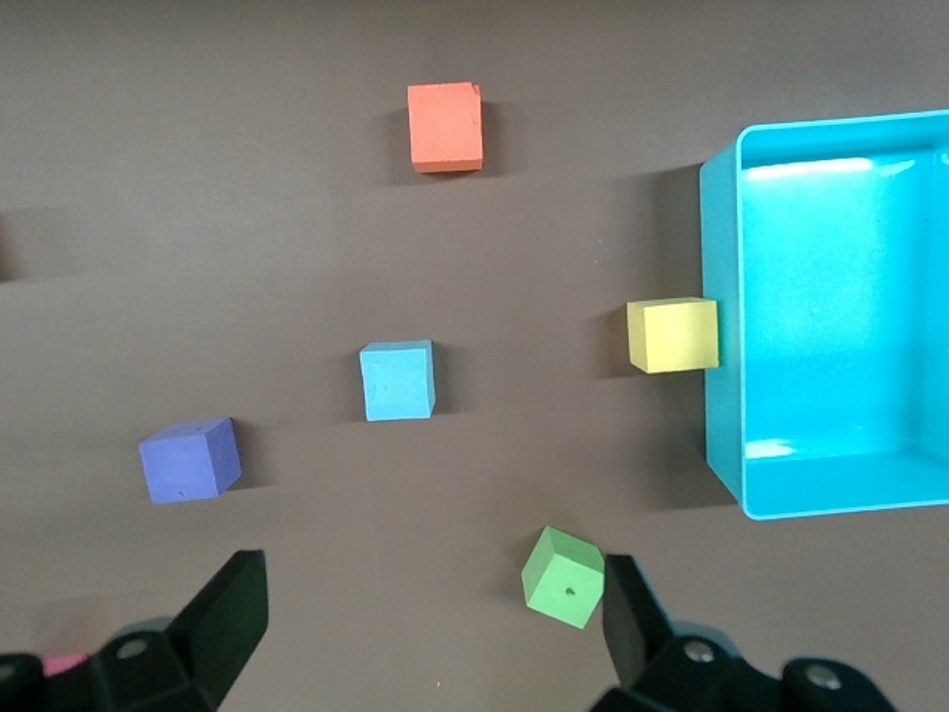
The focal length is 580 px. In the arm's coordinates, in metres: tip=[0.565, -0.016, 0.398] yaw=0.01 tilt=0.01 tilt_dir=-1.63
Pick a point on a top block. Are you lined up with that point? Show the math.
Top block: at (442, 110)
Spot straight below the gripper: (463, 365)
Offset right in the image: about -0.013 m
Offset up in the image: about 0.223 m
Image right, in the arm's axes = (cos(yaw), sin(yaw)) = (cos(0.01), sin(0.01)) = (1.000, 0.010)
Image up, in the arm's axes = (-sin(yaw), cos(yaw)) = (-0.010, 1.000)
Move = offset right * image right + offset up * image up = -0.013 * (1.000, 0.010) + 0.223 * (-0.010, 1.000) = (-0.015, 0.223) m
Goal = tip + move = (0.565, -0.016) + (-0.015, 0.223) = (0.550, 0.207) m
Length of the move = sqrt((-0.015)^2 + 0.223^2) = 0.224 m
Lined up (within 0.02 m)? 0.224 >= 0.02, so no
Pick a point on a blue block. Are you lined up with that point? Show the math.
Blue block: at (189, 460)
Spot straight below the gripper: (463, 365)
Offset right in the image: about -0.249 m
Offset up in the image: about -0.076 m
Image right, in the arm's axes = (cos(yaw), sin(yaw)) = (cos(0.01), sin(0.01)) = (1.000, 0.010)
Image up, in the arm's axes = (-sin(yaw), cos(yaw)) = (-0.010, 1.000)
Move = offset right * image right + offset up * image up = -0.249 * (1.000, 0.010) + (-0.076) * (-0.010, 1.000) = (-0.248, -0.078) m
Goal = tip + move = (0.565, -0.016) + (-0.248, -0.078) = (0.317, -0.094) m
Length of the move = sqrt((-0.248)^2 + (-0.078)^2) = 0.260 m
Lined up (within 0.02 m)? 0.260 >= 0.02, so no
